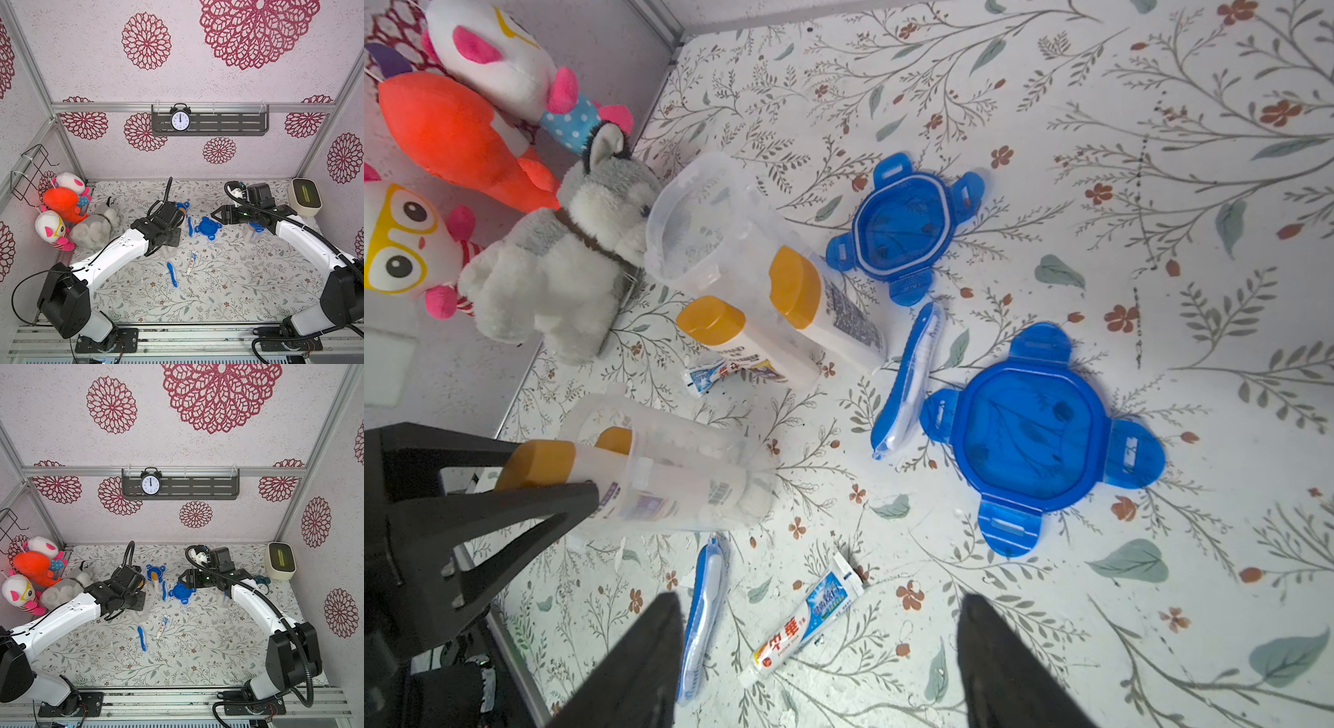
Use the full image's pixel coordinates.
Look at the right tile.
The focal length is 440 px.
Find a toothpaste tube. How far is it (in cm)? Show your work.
Pixel: (802, 626)
Edge pixels: (767, 673), (851, 568)
Size in the image = √((851 − 767)² + (673 − 568)²) = 134 px
Actual size ≈ 8.8 cm
Distance = focal length × actual size / size in the image = 440 × 8.8 / 134 = 28.9 cm
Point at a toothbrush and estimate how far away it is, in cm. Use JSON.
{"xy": [703, 613], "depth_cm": 34.0}
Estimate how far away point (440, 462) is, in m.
0.201
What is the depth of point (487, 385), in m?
0.654
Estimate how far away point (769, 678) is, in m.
0.312
